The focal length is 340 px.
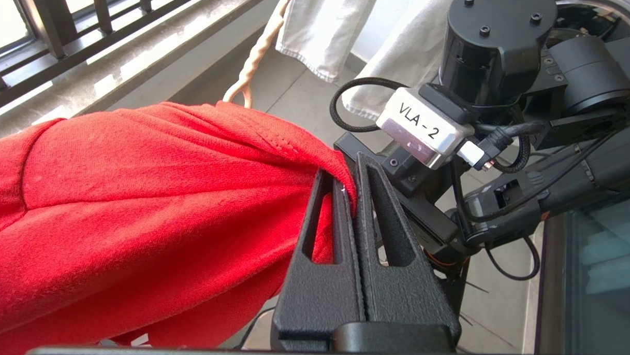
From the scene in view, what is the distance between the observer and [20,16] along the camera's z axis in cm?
71.2

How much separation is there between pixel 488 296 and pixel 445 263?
2.578 ft

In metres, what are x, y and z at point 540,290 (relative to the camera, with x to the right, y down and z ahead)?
(0.862, 0.432, 1.261)

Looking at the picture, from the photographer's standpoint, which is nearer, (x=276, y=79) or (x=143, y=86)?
(x=143, y=86)

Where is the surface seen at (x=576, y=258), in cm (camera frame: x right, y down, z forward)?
(104.7, 32.5, 131.4)

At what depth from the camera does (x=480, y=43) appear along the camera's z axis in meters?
0.195

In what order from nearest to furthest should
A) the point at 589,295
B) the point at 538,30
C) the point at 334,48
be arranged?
the point at 538,30 → the point at 334,48 → the point at 589,295

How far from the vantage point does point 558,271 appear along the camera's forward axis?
128.9cm

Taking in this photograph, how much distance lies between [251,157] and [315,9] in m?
0.752

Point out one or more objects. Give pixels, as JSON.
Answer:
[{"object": "garment", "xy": [141, 195]}]

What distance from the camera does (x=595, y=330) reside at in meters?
1.139

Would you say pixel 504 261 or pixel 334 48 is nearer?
pixel 334 48

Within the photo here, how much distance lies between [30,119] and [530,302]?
1634 millimetres

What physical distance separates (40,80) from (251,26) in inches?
30.11

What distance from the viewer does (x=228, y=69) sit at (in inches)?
51.69

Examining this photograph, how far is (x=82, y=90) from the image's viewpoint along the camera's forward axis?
780 mm

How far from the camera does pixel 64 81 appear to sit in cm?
77.5

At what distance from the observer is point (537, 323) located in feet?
3.941
